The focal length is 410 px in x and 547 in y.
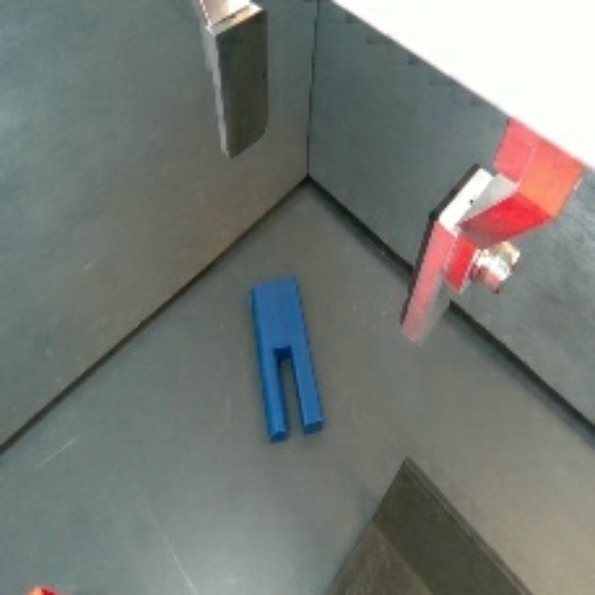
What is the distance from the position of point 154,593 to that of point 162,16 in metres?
0.319

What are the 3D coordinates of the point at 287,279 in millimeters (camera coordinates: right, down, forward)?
(-9, -11, 340)

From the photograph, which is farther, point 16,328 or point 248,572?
point 16,328

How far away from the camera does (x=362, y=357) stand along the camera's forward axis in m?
0.324

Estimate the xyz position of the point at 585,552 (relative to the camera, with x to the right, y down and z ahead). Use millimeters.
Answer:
(184, 122, 258)

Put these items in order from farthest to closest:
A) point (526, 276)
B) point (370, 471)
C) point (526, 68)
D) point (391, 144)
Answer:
point (391, 144) → point (526, 276) → point (370, 471) → point (526, 68)

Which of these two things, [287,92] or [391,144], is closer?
[391,144]

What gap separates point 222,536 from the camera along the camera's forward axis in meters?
0.264

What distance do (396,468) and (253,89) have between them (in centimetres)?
21.4

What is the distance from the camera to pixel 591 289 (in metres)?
0.288

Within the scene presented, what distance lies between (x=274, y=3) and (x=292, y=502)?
32.7cm

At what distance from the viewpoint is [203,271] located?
0.364m

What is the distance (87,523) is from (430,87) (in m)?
0.363

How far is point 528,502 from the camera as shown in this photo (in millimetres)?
273

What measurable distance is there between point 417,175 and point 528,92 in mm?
296

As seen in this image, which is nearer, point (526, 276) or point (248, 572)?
point (248, 572)

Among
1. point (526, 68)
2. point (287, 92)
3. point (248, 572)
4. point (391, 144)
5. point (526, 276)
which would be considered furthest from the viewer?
point (287, 92)

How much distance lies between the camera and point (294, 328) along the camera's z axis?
318mm

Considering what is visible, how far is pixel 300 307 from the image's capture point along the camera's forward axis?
32.7 centimetres

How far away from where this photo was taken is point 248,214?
1.229 ft

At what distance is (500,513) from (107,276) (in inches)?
12.22

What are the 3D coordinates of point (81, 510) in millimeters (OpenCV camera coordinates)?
(-145, 108, 272)

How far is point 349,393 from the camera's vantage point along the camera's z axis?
31.0 cm
